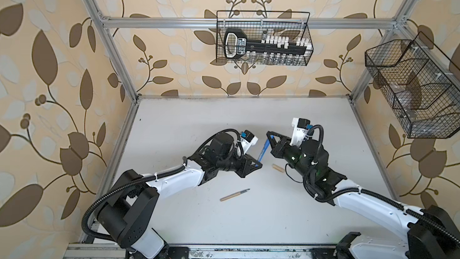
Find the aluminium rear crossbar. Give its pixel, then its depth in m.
(280, 23), 0.916 m
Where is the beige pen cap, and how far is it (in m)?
(281, 170), 0.950 m
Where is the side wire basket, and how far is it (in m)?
(432, 98), 0.734 m
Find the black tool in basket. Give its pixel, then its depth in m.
(237, 44), 0.847 m
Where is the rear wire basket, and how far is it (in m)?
(261, 37), 0.822 m
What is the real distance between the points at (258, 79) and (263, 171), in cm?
53.5
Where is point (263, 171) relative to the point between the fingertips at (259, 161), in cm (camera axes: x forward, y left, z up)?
-1.0, -1.2, -3.0
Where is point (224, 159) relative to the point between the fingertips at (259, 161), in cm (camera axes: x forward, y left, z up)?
-12.3, 12.2, 3.0
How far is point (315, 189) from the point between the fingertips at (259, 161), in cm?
24.1
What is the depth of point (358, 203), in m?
0.529
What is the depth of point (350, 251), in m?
0.634
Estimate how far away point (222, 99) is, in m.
1.223
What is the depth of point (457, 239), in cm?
42.5
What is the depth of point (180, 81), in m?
1.188
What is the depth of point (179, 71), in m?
1.135
